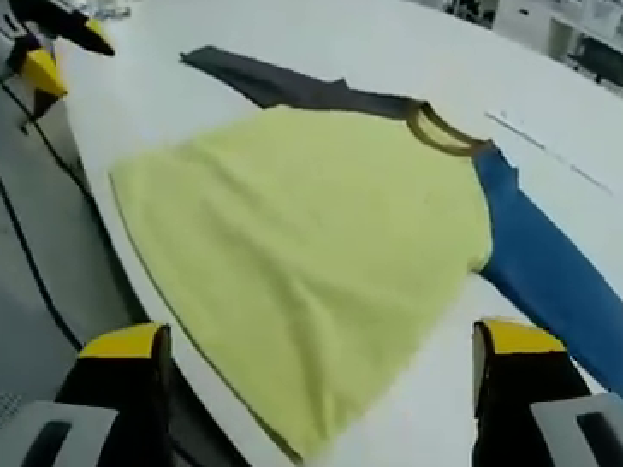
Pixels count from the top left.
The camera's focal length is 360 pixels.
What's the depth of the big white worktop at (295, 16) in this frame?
83.9 centimetres.
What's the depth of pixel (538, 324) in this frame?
28.2 centimetres.
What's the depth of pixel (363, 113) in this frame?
49.7 centimetres.
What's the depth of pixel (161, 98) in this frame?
50.9 centimetres.
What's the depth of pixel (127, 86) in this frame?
53.4 centimetres.
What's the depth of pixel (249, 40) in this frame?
69.5 centimetres.
